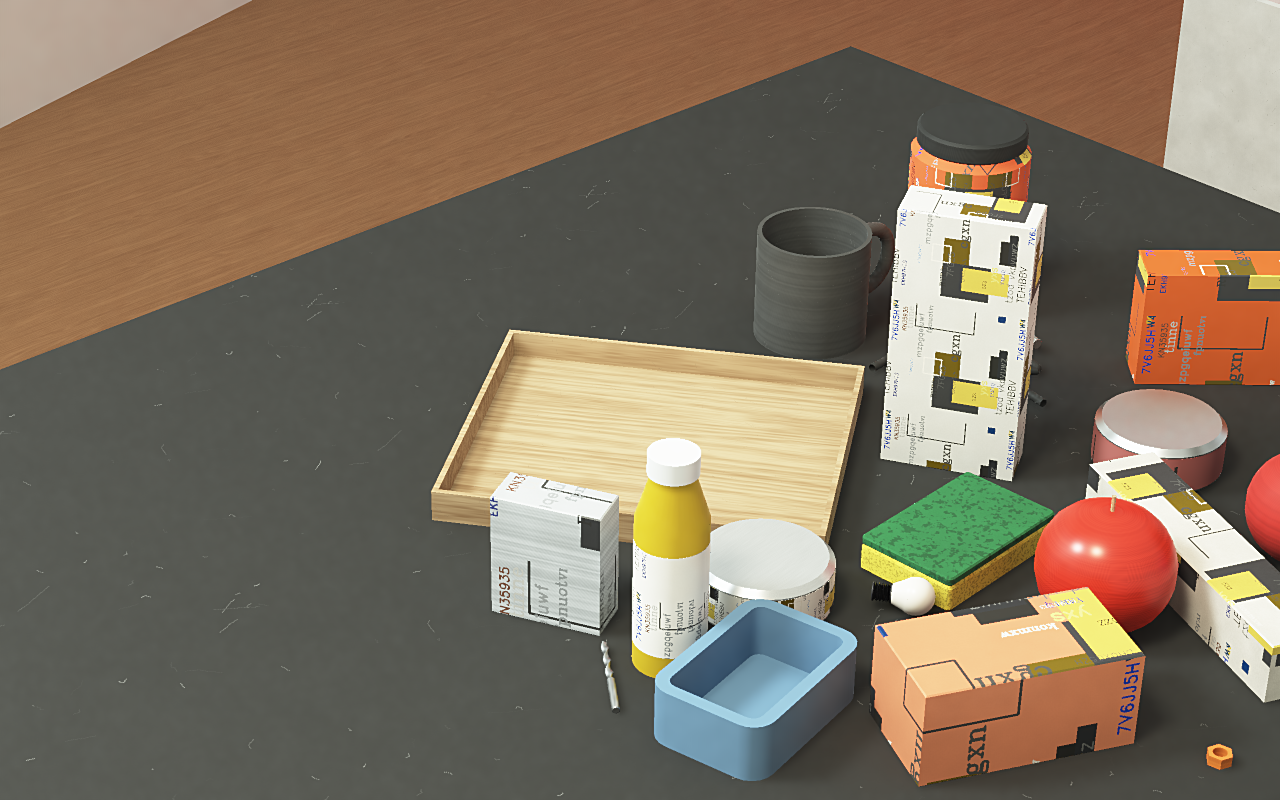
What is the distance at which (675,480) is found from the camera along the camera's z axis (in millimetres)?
1449

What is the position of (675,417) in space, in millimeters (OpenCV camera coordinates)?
(24, 12, 1759)

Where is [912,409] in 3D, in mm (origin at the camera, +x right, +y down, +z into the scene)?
(176, 6, 1696)

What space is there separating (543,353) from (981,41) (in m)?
2.90

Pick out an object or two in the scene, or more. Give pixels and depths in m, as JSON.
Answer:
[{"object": "can", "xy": [770, 568], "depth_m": 1.546}, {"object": "bottle", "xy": [670, 557], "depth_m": 1.466}]

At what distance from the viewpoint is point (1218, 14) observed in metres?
3.87

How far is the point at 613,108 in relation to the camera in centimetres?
431.3

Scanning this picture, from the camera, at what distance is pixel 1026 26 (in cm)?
464.7

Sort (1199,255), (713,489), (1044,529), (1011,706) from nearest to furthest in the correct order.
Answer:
(1011,706) < (1044,529) < (713,489) < (1199,255)

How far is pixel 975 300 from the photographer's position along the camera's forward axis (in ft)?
5.40

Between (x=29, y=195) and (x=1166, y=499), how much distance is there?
272.3 centimetres

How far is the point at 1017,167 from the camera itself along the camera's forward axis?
6.008 feet

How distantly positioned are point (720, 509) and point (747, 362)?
168 millimetres

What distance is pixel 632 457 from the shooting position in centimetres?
171.4

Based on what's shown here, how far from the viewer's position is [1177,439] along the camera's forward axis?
1.68 meters

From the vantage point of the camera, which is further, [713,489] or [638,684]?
[713,489]

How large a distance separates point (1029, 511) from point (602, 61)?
294.7 centimetres

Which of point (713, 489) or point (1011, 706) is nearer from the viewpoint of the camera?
point (1011, 706)
